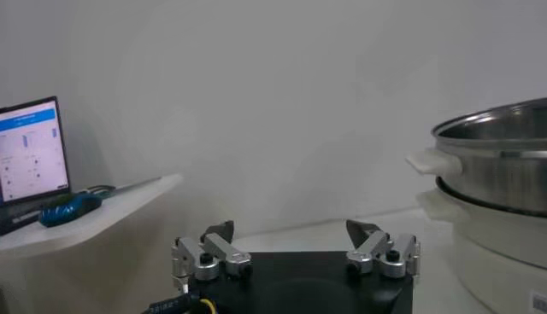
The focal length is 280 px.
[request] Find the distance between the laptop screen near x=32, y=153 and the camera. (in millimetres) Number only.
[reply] 678
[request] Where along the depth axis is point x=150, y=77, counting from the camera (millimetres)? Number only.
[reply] 691
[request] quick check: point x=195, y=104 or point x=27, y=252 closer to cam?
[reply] point x=27, y=252
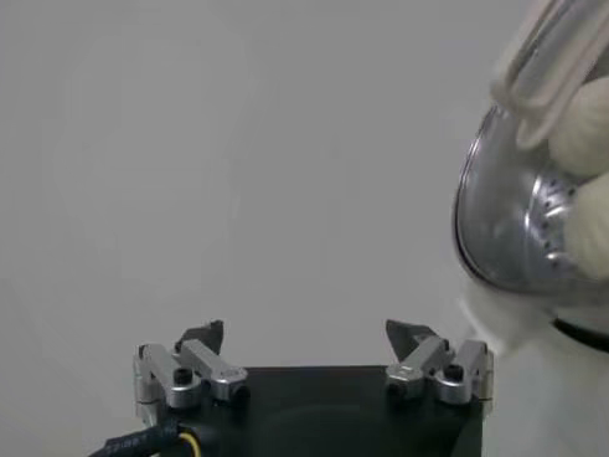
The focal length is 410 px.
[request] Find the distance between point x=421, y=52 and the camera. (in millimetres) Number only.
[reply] 540
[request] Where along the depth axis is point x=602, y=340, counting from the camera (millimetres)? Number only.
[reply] 257
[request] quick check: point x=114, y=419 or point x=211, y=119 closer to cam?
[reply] point x=211, y=119
